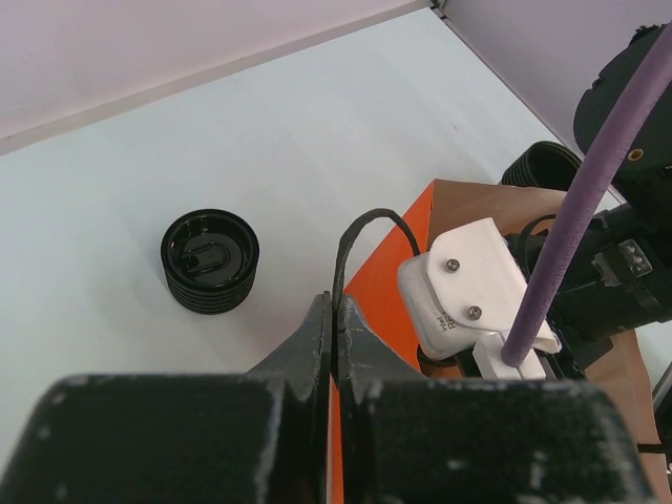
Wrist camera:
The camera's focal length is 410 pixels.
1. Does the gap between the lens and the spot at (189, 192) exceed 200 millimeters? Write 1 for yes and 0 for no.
1
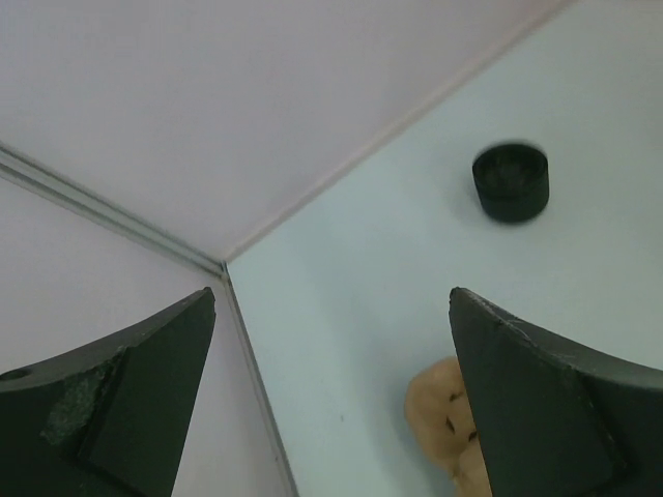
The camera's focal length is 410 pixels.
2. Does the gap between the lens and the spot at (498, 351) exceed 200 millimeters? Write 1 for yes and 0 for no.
0
